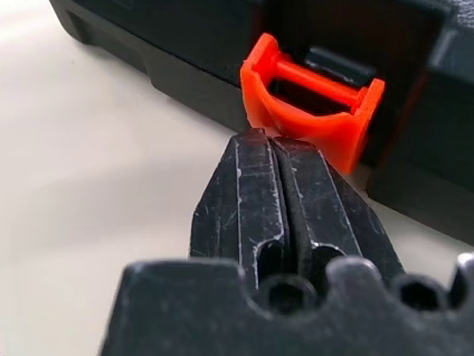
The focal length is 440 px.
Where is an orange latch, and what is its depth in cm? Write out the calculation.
Position in the image: (338, 132)
Edges: (241, 77), (367, 128)
Size in the image = sqrt((367 - 241)^2 + (128 - 77)^2) = 136 px
Physical size: about 3.1 cm
Depth = focal length * physical size / size in the image = 440 * 3.1 / 136 = 10.0 cm
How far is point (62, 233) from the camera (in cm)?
11.6
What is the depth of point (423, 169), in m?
0.103
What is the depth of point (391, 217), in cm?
12.0
